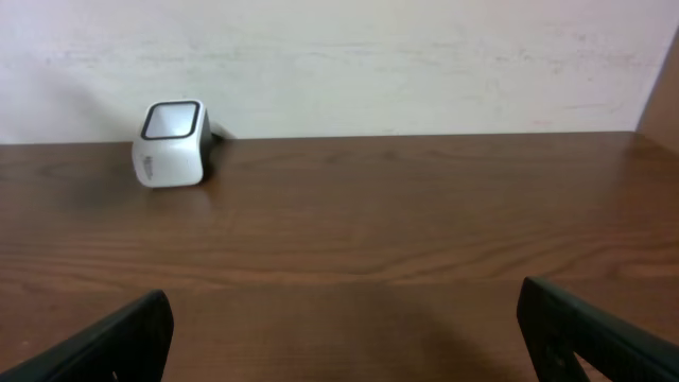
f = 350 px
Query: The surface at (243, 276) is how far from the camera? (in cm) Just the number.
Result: 33
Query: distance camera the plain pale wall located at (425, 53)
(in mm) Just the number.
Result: 546
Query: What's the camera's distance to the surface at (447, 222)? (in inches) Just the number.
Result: 16
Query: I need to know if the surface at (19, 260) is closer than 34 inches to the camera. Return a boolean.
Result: true
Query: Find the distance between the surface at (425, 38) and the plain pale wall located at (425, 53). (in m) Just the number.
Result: 0.02
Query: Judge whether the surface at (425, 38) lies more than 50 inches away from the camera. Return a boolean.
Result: false
